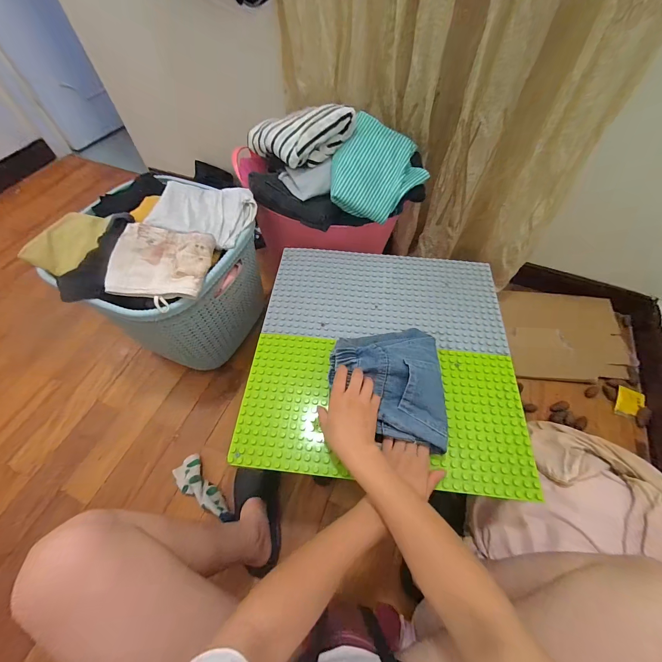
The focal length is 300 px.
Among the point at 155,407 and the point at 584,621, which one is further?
the point at 155,407

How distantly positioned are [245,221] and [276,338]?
299mm

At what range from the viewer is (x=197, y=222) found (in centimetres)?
66.2

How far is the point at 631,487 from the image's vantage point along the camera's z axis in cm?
54.0

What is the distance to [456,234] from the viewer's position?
0.868m

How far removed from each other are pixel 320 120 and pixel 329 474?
27.80 inches

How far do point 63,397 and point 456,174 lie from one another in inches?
48.95

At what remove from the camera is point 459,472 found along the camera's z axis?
48.1 cm

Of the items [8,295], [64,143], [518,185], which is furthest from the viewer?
[64,143]

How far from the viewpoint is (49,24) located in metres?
1.249

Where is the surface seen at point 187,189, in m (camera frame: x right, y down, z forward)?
(-0.340, -0.335, 0.701)

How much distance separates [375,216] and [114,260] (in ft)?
1.797

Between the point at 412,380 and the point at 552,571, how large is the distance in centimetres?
29.8

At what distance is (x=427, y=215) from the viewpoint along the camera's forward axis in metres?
0.873

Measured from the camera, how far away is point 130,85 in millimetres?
976

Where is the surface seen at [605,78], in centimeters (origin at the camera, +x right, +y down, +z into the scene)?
(49.9, -45.8, 53.7)

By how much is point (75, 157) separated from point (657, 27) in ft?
6.777

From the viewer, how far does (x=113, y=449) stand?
2.559 ft

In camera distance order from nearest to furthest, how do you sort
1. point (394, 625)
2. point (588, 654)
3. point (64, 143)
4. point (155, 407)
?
1. point (588, 654)
2. point (394, 625)
3. point (155, 407)
4. point (64, 143)

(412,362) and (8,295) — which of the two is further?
(8,295)

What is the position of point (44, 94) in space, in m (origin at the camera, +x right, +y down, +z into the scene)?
(-1.280, -1.057, 1.321)

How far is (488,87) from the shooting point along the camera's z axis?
594 millimetres
